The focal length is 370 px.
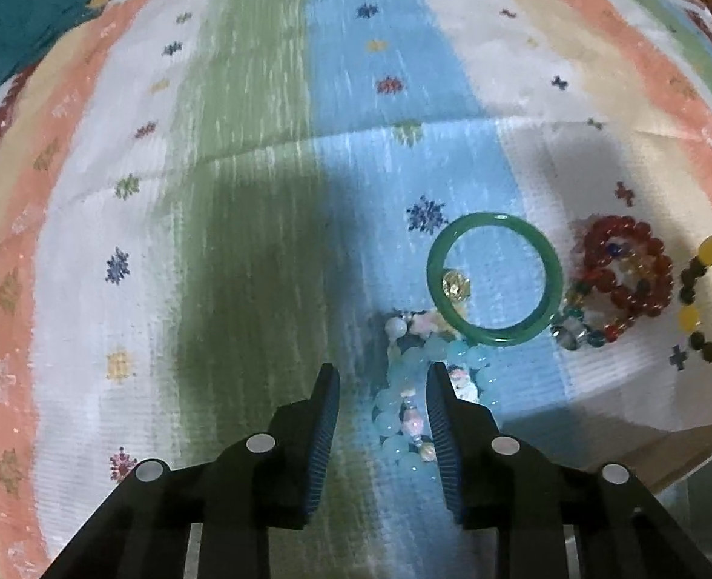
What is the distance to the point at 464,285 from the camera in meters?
0.188

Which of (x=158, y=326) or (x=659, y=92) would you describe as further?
(x=659, y=92)

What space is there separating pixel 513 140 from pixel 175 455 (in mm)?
271

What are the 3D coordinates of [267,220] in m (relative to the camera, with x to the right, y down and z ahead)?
(-0.050, -0.038, 0.203)

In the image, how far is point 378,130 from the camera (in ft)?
0.726

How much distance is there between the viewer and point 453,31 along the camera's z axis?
26.1cm

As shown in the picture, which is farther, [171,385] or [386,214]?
[386,214]

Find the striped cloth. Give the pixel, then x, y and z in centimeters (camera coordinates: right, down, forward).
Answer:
(265, 140), at (-6.0, -9.6, 22.4)

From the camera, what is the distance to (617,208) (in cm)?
19.6

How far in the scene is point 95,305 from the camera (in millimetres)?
189

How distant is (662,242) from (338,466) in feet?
0.787

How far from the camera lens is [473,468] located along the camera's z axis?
0.236ft

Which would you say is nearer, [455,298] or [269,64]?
[455,298]

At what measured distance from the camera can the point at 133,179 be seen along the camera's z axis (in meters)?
0.217

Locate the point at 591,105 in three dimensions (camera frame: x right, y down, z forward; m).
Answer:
(0.185, -0.148, 0.227)

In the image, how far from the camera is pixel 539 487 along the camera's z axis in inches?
2.39

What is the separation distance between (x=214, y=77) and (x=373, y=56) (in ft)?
0.426

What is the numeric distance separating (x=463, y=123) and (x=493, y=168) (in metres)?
0.039

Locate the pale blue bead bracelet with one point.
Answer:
(424,407)
